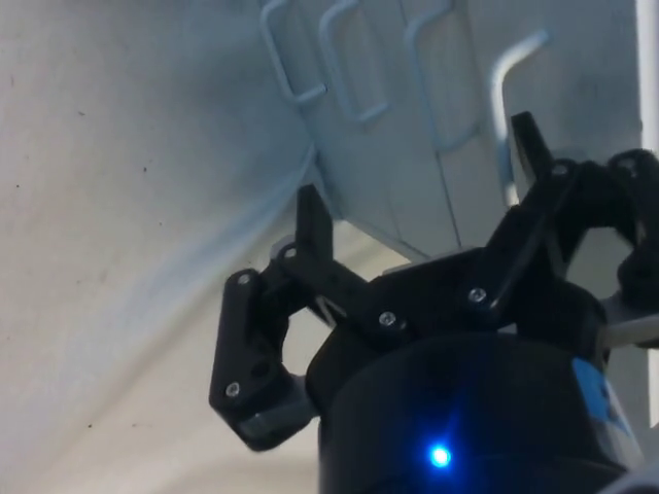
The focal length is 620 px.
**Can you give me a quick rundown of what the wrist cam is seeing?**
A black two-finger gripper reaches up from the lower part of the view toward a pale grey unit with several bent bar handles on its front. The unit sits on a light, off-white surface with a few dark specks on it.

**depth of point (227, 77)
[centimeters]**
46.3 cm.

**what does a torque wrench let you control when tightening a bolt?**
How much torque is applied

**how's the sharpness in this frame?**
A bit soft and hazy overall

